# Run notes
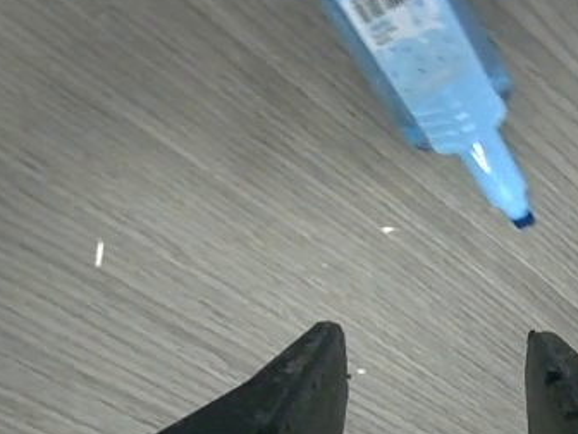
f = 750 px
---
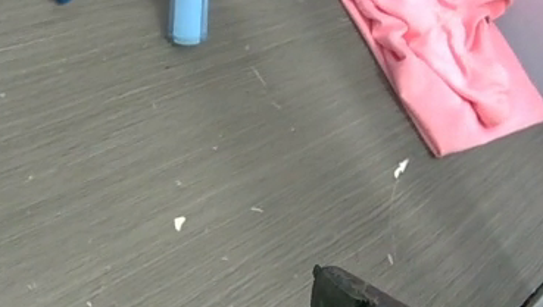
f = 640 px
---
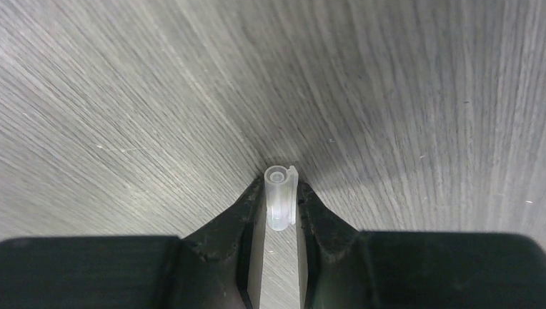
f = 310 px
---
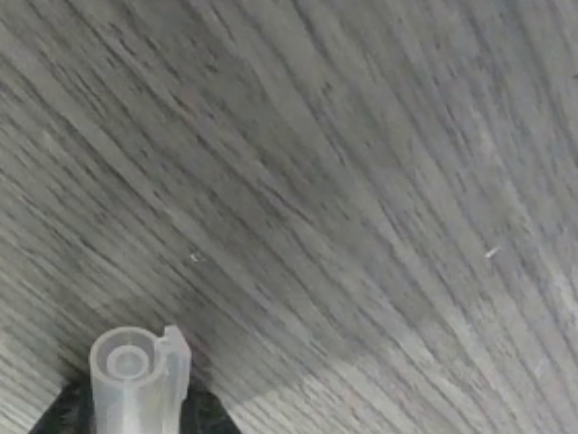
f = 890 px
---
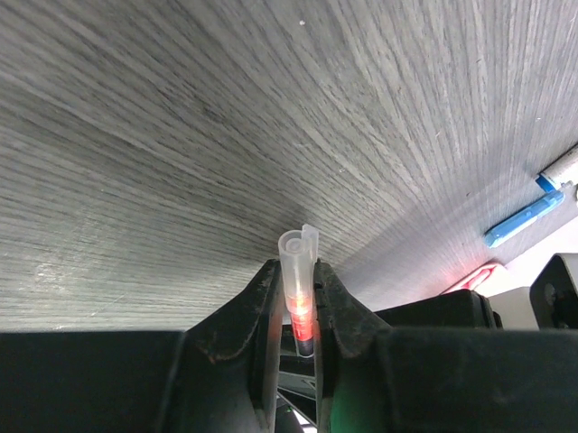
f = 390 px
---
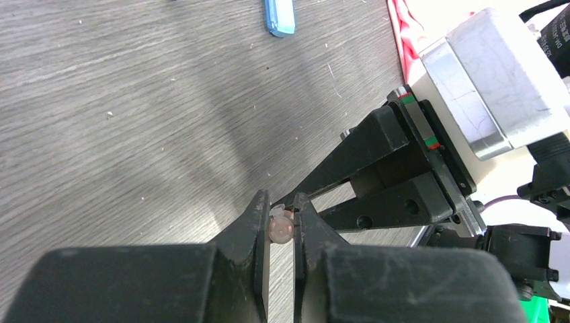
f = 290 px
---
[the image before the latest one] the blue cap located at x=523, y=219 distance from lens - 336 millimeters
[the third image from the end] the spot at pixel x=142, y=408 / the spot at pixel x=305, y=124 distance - 53 millimeters
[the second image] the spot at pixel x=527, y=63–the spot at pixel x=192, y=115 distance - 505 millimeters
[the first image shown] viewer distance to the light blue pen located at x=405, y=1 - 150 millimeters
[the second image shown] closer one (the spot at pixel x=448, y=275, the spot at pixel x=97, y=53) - the spot at pixel x=97, y=53
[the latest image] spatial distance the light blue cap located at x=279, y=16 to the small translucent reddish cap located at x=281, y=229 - 183 millimeters
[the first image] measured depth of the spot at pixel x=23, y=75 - 171 millimeters
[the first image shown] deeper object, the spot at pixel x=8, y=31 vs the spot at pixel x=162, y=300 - the spot at pixel x=162, y=300
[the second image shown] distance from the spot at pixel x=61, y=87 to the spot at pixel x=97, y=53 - 41 millimeters
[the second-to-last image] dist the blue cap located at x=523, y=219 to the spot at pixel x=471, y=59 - 276 millimeters
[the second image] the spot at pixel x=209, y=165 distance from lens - 428 millimeters
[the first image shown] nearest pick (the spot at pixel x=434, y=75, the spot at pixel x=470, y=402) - the spot at pixel x=434, y=75
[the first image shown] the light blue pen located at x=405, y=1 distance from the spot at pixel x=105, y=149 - 75 millimeters
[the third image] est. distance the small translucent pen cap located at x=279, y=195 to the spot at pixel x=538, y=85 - 107 millimeters
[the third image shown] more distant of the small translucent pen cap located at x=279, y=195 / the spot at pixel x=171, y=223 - the spot at pixel x=171, y=223
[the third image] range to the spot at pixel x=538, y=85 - 105 millimeters
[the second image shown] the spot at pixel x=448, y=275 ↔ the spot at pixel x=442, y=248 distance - 23 millimeters
